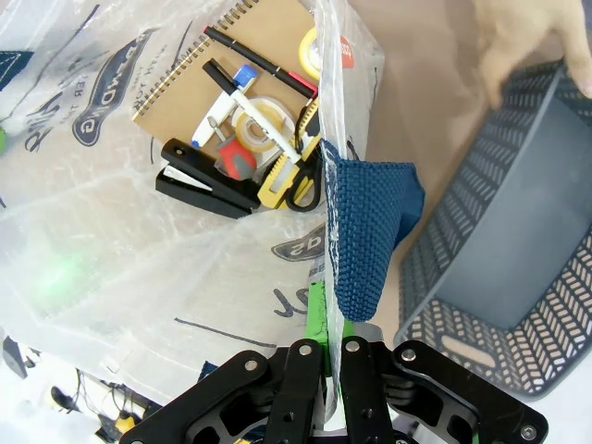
1. Does the camera see point <287, 429> from a shorter distance than point <395, 121>? Write 1 for yes and 0 for no.
1
2. Does point <437, 306> or point <462, 168> sit farther from the camera?
It's point <437, 306>.
3. Camera-to-point <407, 90> range? Give it in centimeters.
Approximately 30.5 cm.
4. What distance separates point <287, 429> from the black stapler located at <200, 179>? Give it in centimeters.
They're about 29.7 cm apart.
5. What's the depth of the black stapler located at <200, 179> in this frame? Give it in centimeters.
The black stapler located at <200, 179> sits about 33.6 cm away.
6. Determine whether point <437, 102> is positioned at a distance of less than 20 cm from the camera. Write 1 for yes and 0 for no.
0
7. Is point <368, 15> less than 60 cm away from where the picture was taken? Write 1 for yes and 0 for no.
1
